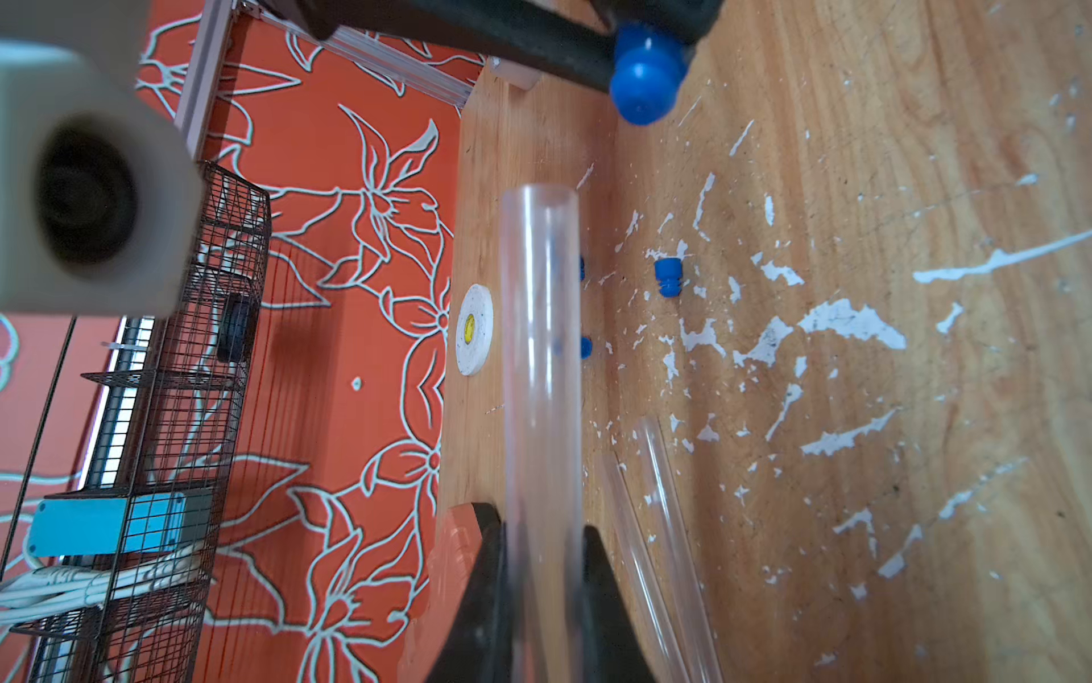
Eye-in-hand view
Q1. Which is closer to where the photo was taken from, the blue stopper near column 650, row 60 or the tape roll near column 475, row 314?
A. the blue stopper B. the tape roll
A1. A

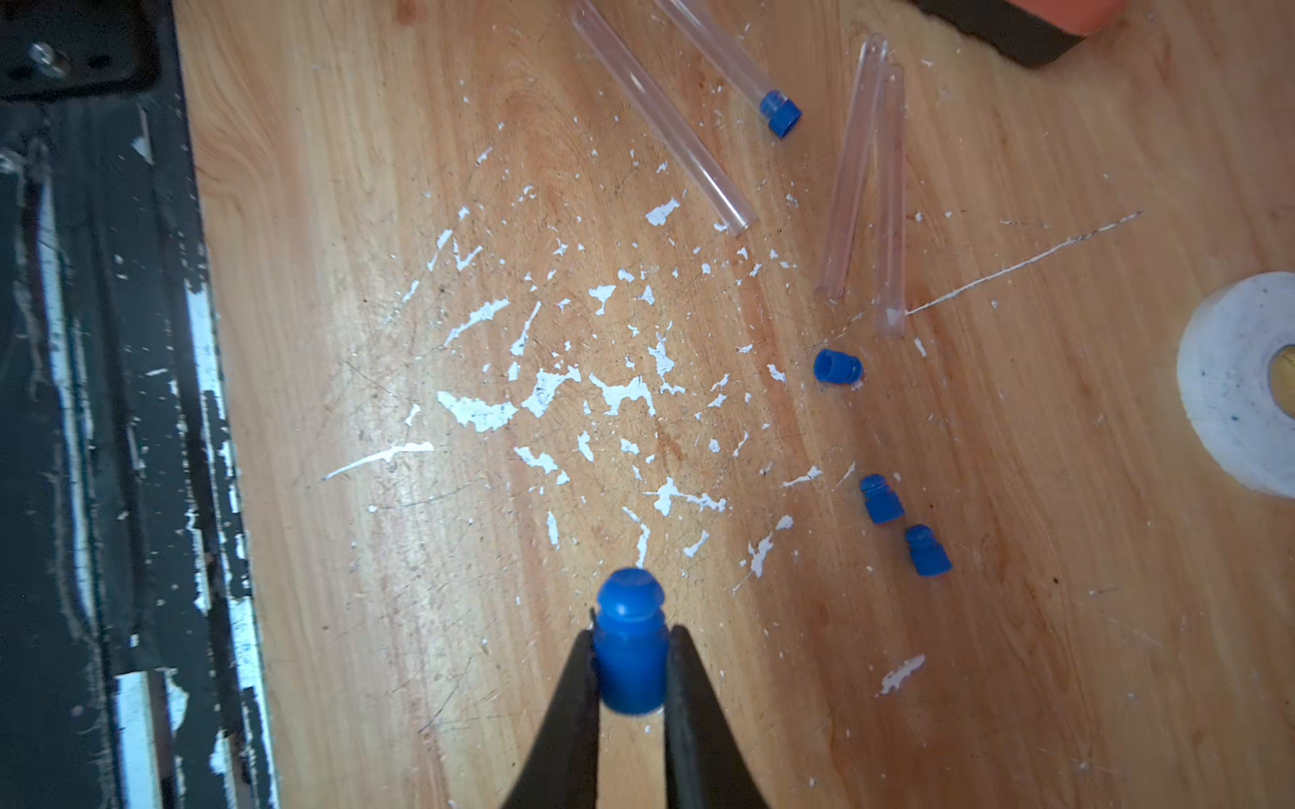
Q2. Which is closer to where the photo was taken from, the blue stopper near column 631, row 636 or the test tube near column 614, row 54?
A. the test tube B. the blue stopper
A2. B

